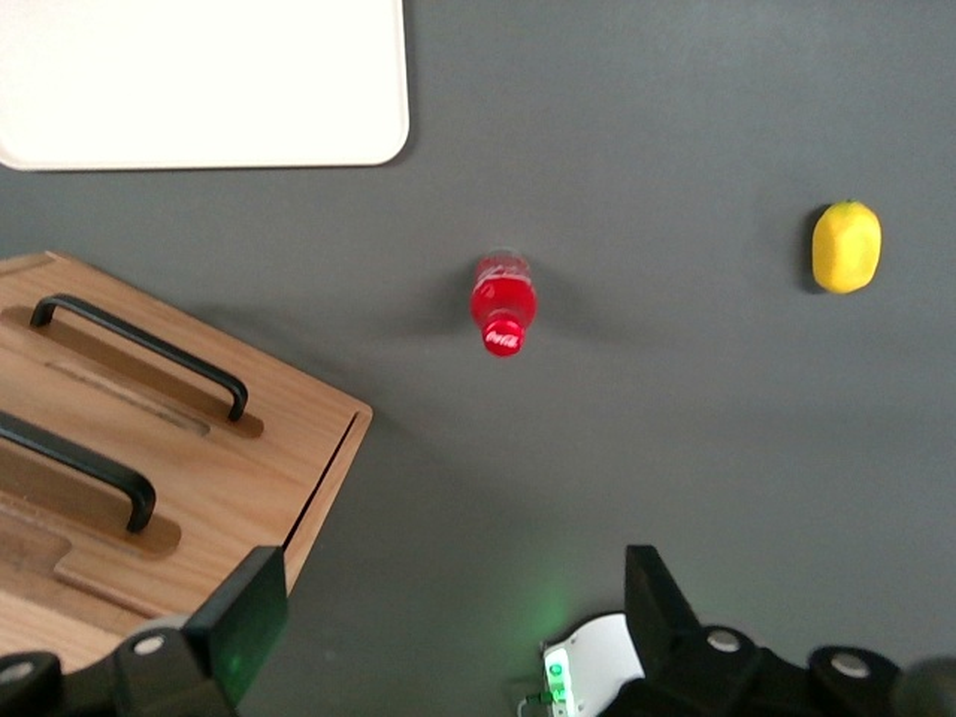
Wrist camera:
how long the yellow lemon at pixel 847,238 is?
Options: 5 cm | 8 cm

8 cm

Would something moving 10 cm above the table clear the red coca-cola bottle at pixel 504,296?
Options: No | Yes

No

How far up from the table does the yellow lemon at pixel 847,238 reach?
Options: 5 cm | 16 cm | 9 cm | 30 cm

5 cm

